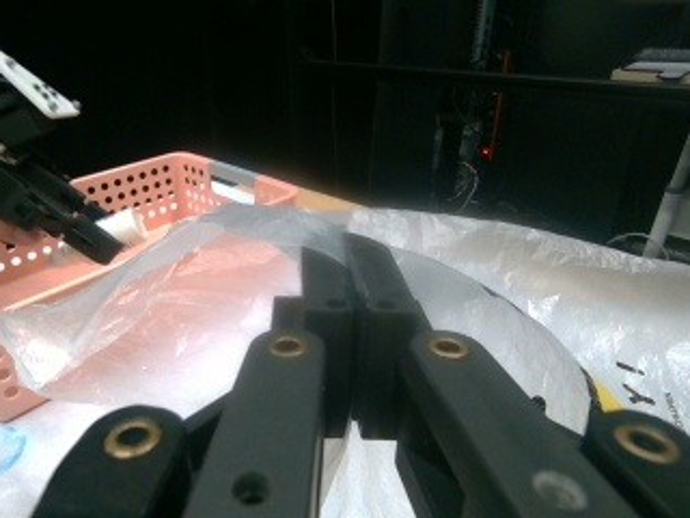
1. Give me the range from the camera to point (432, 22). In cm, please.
152 cm
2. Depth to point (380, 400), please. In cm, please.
8 cm
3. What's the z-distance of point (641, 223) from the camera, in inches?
61 in
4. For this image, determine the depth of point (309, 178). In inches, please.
60 in
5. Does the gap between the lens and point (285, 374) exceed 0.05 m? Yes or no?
Yes
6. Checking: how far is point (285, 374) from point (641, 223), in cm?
176 cm
